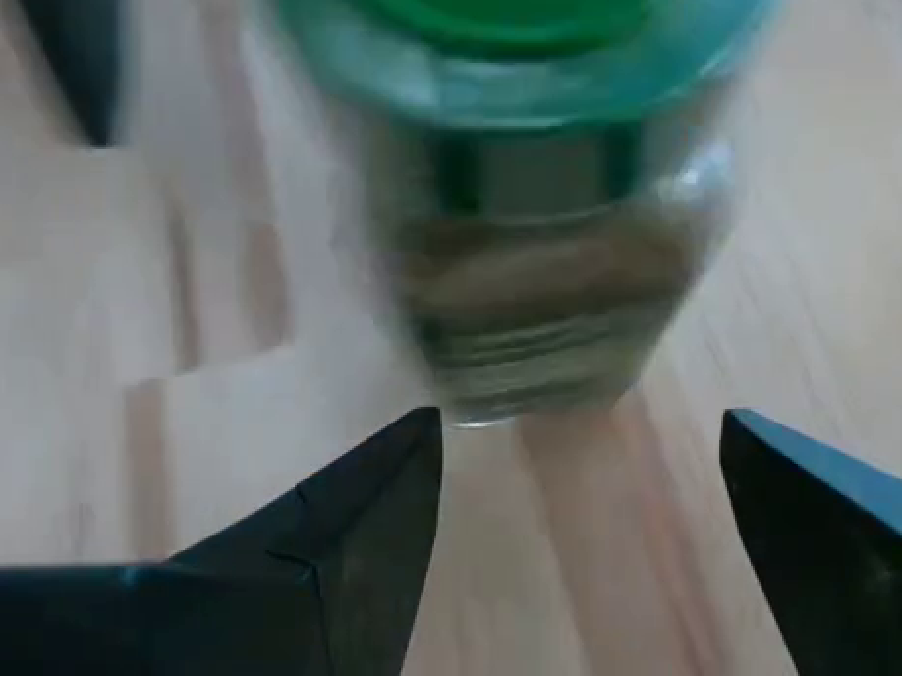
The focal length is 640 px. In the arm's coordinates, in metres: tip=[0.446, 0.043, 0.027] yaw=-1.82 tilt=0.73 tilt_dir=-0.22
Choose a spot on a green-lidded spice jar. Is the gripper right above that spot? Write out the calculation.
Green-lidded spice jar: pixel (525, 83)
Spot straight below the gripper: (577, 465)
Gap right in the picture ≈ -0.010 m
Gap up in the picture ≈ 0.022 m
Picture right, in the arm's axes = (cos(yaw), sin(yaw)) = (cos(-1.82), sin(-1.82)) = (-0.247, -0.969)
Picture up, in the arm's axes = (-sin(yaw), cos(yaw)) = (0.969, -0.247)
Move = gap right × picture right + gap up × picture up = -0.010 × (-0.247, -0.969) + 0.022 × (0.969, -0.247) = (0.024, 0.004) m
Goal = tip + move = (0.446, 0.043) + (0.024, 0.004) = (0.470, 0.047) m
Distance to move = √(0.024² + 0.004²) = 0.024 m
Lined up (within 0.02 m)? 0.024 ≥ 0.02, so no
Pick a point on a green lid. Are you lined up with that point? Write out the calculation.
Green lid: pixel (490, 10)
Spot straight below the gripper: (577, 465)
Gap right in the picture ≈ -0.013 m
Gap up in the picture ≈ 0.028 m
Picture right, in the arm's axes = (cos(yaw), sin(yaw)) = (cos(-1.82), sin(-1.82)) = (-0.247, -0.969)
Picture up, in the arm's axes = (-sin(yaw), cos(yaw)) = (0.969, -0.247)
Move = gap right × picture right + gap up × picture up = -0.013 × (-0.247, -0.969) + 0.028 × (0.969, -0.247) = (0.030, 0.006) m
Goal = tip + move = (0.446, 0.043) + (0.030, 0.006) = (0.476, 0.049) m
Distance to move = √(0.030² + 0.006²) = 0.031 m
Lined up (within 0.02 m)? 0.031 ≥ 0.02, so no
